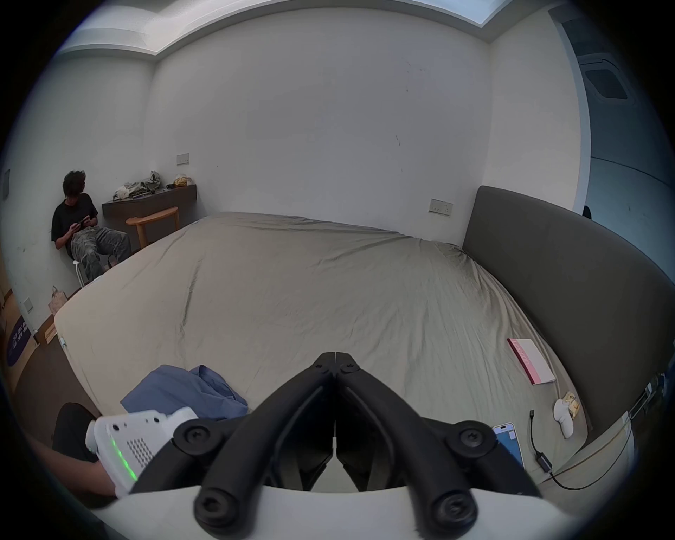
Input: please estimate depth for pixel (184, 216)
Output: about 1.36 meters
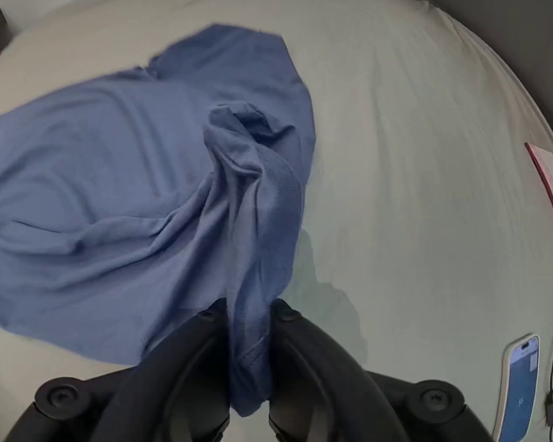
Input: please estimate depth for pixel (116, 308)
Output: about 0.16 meters
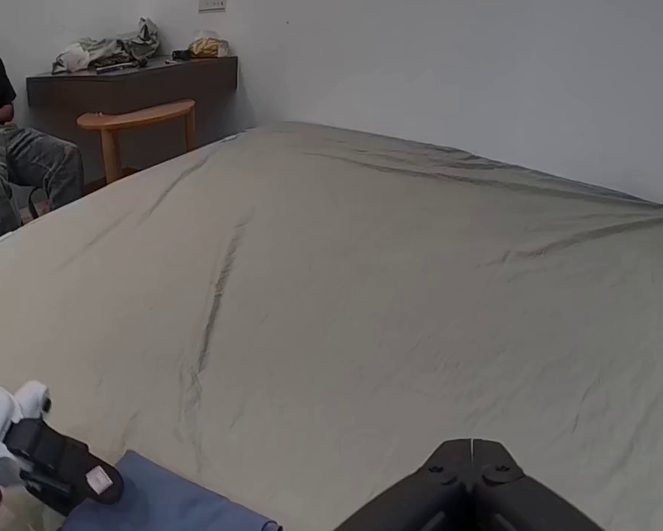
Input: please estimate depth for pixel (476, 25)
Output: about 1.15 meters
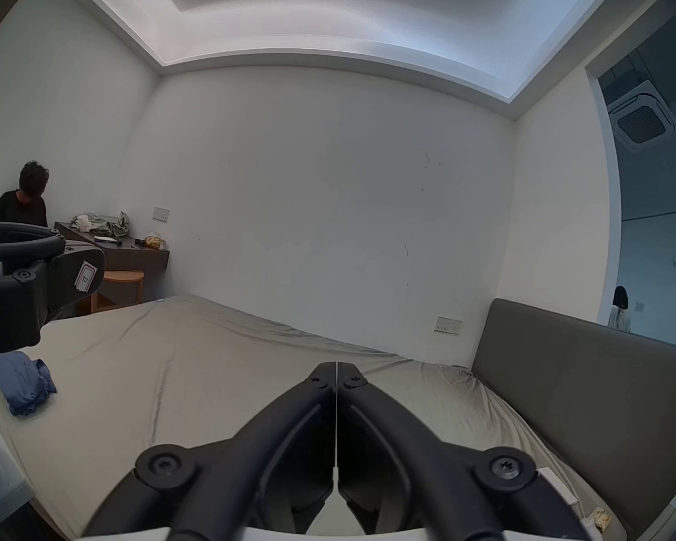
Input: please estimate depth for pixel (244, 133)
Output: about 1.49 meters
